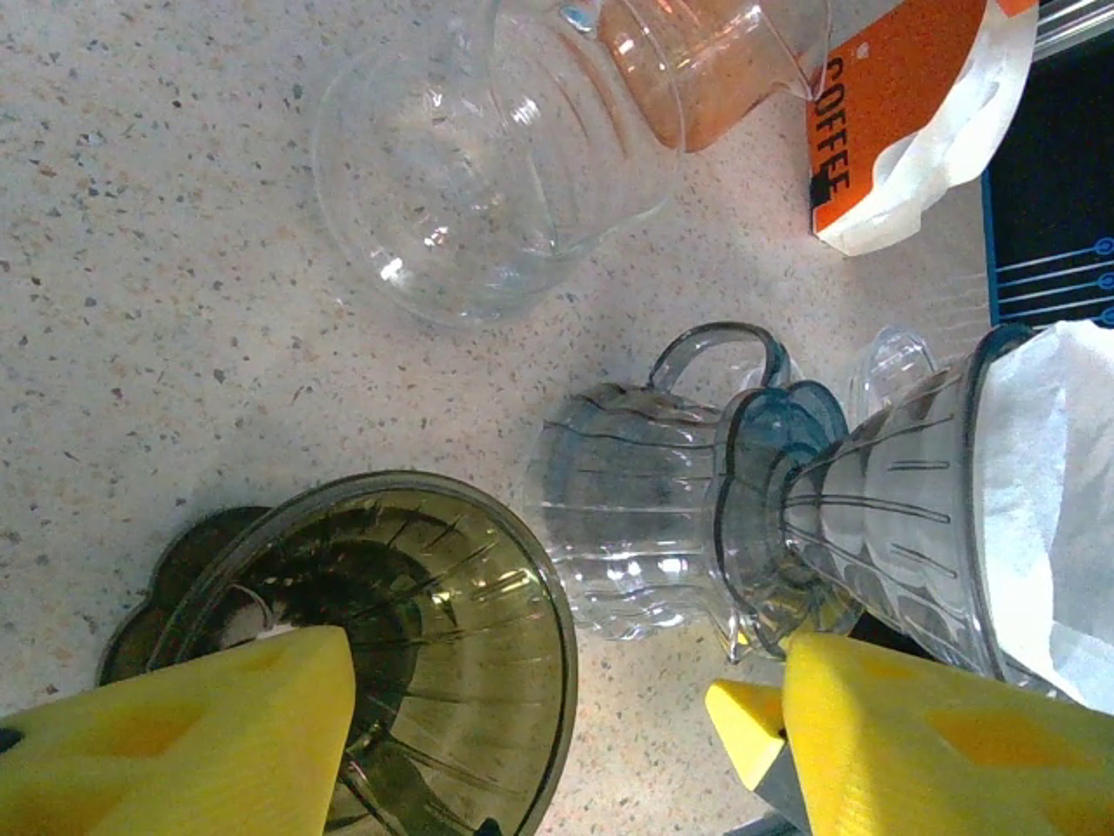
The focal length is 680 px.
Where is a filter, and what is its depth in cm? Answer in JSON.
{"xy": [1062, 472], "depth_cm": 14.1}
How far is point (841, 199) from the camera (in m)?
0.446
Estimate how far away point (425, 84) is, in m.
0.271
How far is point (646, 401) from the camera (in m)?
0.271
